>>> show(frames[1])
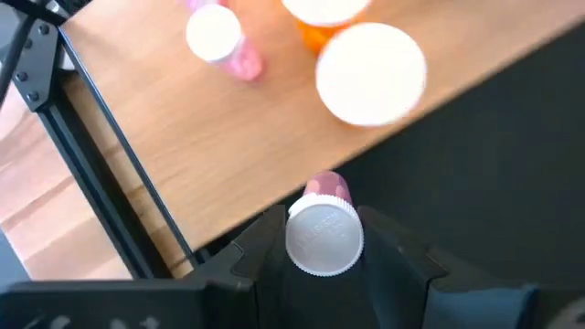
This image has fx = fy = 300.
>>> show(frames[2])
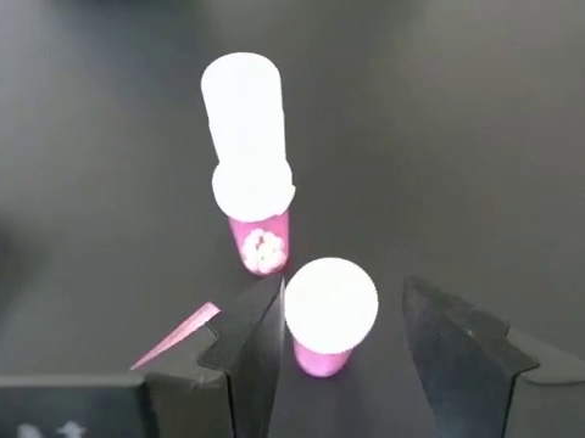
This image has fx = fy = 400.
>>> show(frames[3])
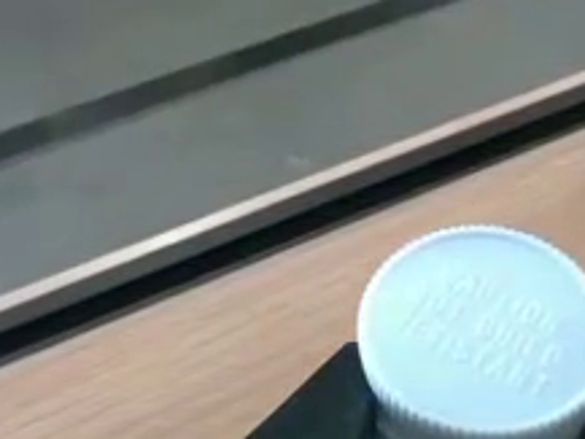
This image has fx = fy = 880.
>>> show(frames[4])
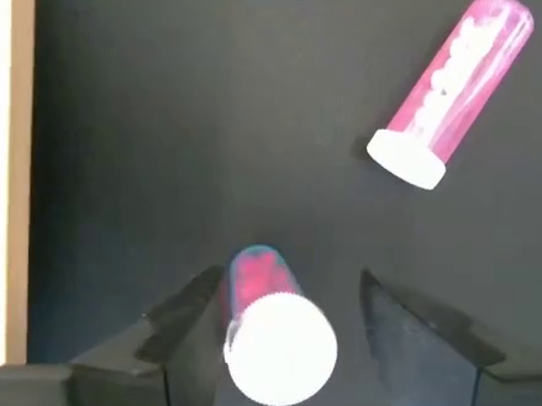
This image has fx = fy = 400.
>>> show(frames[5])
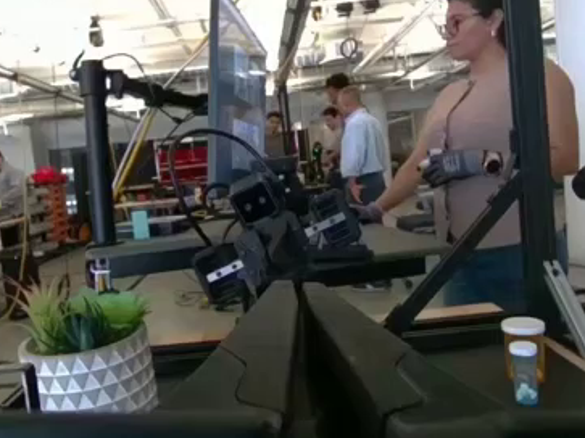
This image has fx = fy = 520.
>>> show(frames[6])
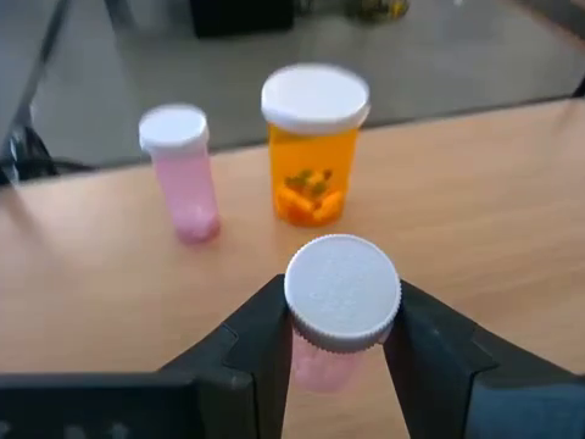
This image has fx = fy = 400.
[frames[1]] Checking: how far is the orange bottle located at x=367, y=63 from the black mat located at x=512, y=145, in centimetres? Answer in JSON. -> {"value_cm": 17.1}
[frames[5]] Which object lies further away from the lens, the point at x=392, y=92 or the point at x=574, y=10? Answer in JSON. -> {"value": "point at x=392, y=92"}
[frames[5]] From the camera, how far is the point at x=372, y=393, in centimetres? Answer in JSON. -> {"value_cm": 6.4}
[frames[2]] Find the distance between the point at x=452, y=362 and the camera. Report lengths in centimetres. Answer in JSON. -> {"value_cm": 7.5}
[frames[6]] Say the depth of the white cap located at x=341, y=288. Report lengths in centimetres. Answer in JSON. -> {"value_cm": 8.7}
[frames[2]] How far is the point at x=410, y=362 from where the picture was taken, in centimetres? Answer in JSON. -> {"value_cm": 15.8}
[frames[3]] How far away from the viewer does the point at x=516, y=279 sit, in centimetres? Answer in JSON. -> {"value_cm": 9.3}
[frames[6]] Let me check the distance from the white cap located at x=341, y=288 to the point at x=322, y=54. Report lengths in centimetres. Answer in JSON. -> {"value_cm": 233.3}
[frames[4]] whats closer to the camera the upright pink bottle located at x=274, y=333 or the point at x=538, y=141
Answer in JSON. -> {"value": "upright pink bottle located at x=274, y=333"}
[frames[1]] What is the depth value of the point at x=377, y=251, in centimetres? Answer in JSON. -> {"value_cm": 8.5}
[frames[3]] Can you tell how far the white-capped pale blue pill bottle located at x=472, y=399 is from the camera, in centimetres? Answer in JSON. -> {"value_cm": 8.6}
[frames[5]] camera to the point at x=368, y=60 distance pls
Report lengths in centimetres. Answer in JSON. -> {"value_cm": 432.8}
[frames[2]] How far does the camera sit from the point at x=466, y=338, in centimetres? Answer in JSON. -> {"value_cm": 6.9}
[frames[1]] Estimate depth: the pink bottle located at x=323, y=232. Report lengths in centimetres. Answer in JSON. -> {"value_cm": 9.6}
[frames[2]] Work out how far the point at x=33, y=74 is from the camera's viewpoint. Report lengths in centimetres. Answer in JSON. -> {"value_cm": 24.9}
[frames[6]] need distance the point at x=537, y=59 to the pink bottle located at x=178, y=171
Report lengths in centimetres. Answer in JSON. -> {"value_cm": 262.9}
